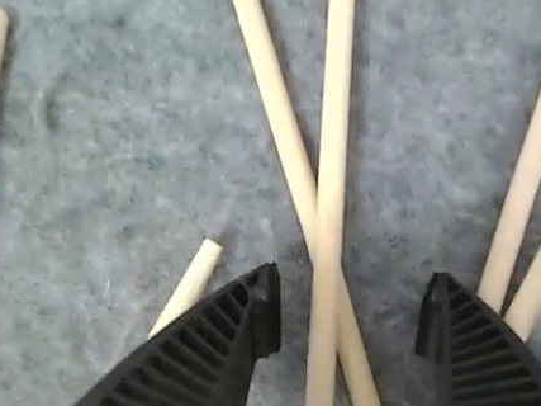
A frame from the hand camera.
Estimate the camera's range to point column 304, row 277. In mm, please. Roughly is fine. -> 128
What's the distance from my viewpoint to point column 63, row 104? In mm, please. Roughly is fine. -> 138
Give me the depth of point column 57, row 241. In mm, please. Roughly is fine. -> 137
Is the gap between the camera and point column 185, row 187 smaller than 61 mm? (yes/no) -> No
